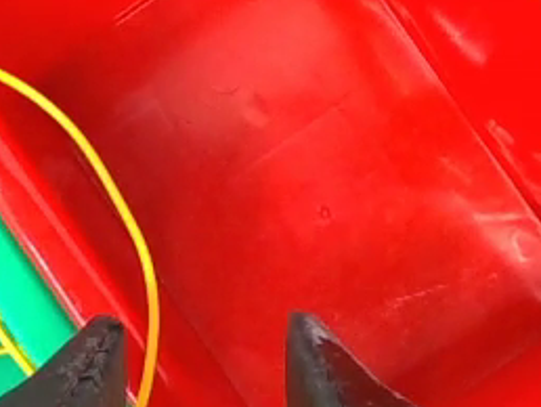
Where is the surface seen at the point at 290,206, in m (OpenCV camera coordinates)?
(0.005, 0.001, 0.237)

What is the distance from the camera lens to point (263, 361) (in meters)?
0.234

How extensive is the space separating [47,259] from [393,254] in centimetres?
11.0

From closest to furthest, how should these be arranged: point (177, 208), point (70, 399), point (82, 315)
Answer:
point (70, 399) < point (82, 315) < point (177, 208)

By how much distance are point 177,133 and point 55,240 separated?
8.1 centimetres

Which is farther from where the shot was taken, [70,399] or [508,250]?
[508,250]

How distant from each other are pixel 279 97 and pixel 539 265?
0.087m

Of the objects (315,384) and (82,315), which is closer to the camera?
(315,384)

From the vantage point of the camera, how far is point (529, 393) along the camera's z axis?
21.5 centimetres

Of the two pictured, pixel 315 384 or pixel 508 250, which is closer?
pixel 315 384

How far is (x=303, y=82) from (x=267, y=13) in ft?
0.074

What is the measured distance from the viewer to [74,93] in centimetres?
23.5

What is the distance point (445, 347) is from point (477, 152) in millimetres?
56

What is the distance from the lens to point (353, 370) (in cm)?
11.4

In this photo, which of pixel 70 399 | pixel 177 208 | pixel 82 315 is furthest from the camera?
pixel 177 208

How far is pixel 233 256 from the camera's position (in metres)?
0.235

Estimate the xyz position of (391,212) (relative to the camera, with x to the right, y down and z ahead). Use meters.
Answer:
(0.034, 0.003, 0.237)

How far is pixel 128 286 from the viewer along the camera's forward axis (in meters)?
0.184

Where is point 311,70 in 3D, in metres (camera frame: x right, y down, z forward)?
(0.011, -0.038, 0.238)

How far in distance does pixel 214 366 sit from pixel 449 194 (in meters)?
0.082

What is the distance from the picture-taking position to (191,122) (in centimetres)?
23.7

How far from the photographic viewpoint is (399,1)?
0.766 ft

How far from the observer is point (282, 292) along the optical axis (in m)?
0.236
